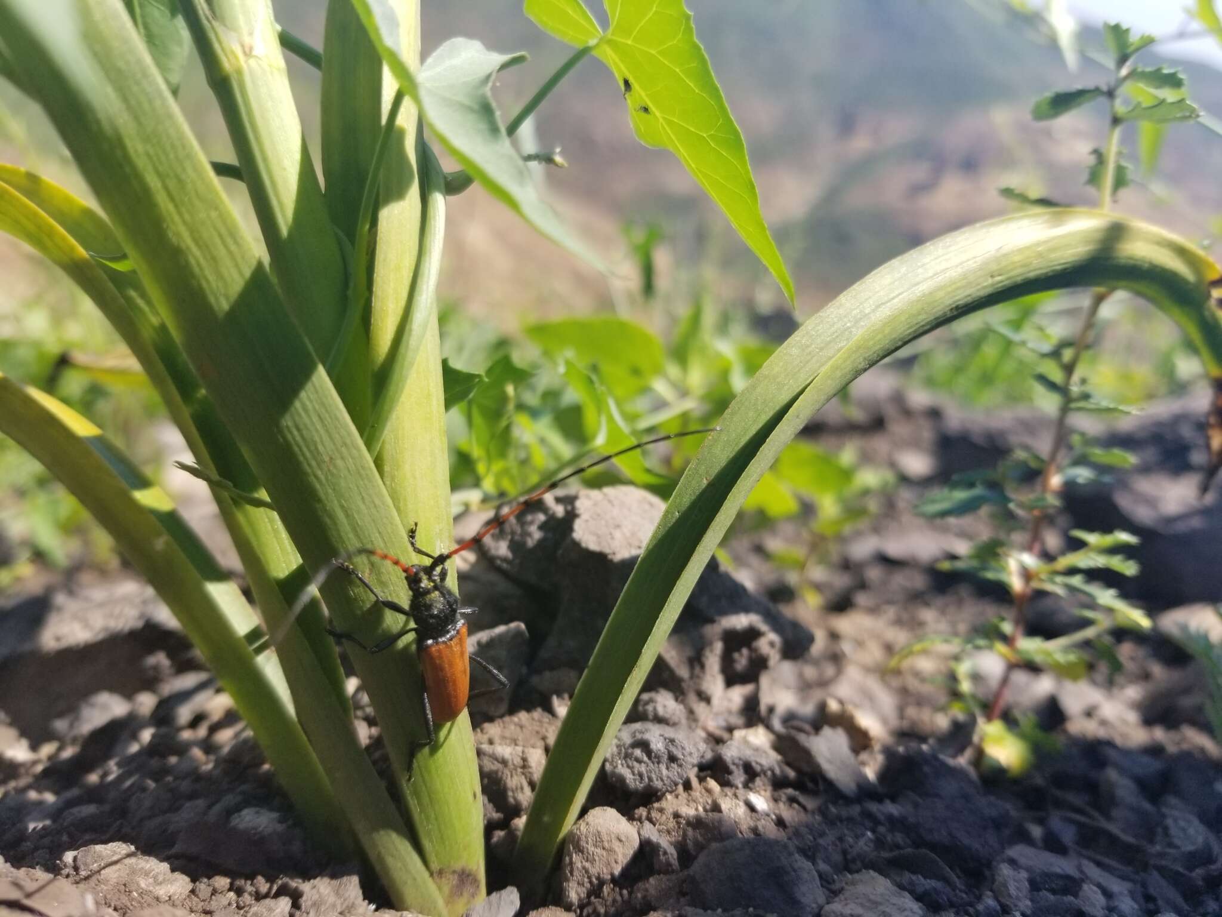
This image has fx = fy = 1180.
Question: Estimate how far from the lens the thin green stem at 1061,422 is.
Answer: 9.4 inches

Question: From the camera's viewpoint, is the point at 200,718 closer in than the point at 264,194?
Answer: nope

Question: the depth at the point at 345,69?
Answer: 6.4 inches

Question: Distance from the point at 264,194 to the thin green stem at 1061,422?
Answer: 6.4 inches

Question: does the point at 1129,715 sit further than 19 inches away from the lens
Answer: nope

